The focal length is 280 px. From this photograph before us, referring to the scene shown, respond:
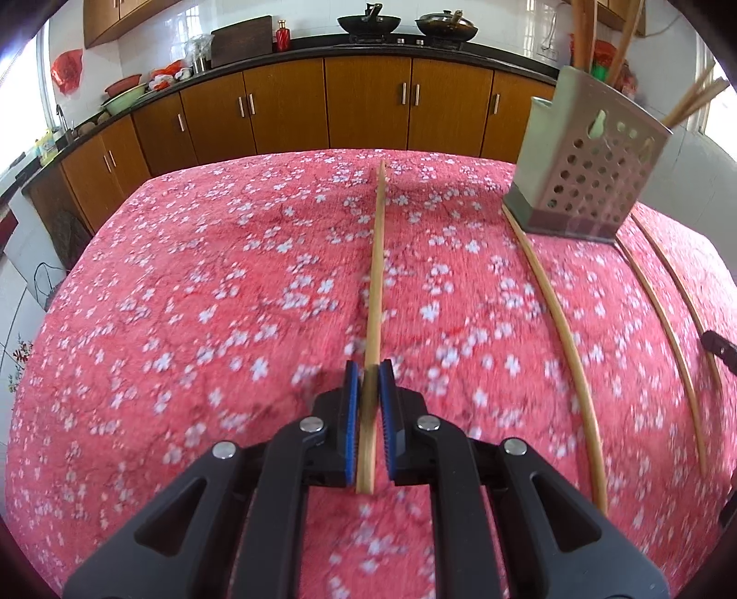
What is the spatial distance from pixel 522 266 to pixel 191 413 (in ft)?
0.745

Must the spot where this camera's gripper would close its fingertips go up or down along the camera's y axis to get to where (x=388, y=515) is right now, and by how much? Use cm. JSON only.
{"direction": "down", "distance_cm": 5.4}

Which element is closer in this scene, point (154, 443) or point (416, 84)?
point (154, 443)

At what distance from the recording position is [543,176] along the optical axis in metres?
0.173

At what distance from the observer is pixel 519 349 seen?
14.1 centimetres

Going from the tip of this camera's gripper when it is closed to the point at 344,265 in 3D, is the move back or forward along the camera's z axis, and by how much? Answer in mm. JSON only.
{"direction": "forward", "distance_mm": 49}

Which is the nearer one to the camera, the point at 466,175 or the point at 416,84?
the point at 466,175

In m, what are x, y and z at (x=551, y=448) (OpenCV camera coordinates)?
(0.092, 0.073, 0.105)

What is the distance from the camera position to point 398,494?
0.321 feet

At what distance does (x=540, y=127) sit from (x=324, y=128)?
128.9 centimetres

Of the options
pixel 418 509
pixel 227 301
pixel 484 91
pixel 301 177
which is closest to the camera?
pixel 418 509

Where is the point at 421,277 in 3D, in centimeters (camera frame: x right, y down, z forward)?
(3.4, -1.5, 17.3)

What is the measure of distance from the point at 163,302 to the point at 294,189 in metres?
0.152

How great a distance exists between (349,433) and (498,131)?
1.539m

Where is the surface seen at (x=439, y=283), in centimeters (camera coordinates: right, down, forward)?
(4.4, -1.1, 17.0)

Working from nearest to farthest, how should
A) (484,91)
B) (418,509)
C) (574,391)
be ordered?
(418,509), (574,391), (484,91)

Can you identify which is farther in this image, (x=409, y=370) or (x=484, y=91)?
(x=484, y=91)

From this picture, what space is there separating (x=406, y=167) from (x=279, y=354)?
23.0cm

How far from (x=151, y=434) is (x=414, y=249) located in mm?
199

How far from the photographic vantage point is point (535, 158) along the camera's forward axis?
0.582ft

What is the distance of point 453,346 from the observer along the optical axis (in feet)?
0.471

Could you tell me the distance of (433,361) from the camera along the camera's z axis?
0.452ft

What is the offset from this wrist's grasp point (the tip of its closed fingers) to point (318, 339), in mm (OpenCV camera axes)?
(-25, -15, 14)

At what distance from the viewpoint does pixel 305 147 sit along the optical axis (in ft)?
4.138

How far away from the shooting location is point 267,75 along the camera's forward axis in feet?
3.079

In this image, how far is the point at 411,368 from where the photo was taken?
5.34 inches

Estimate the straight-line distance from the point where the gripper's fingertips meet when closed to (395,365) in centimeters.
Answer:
1.6
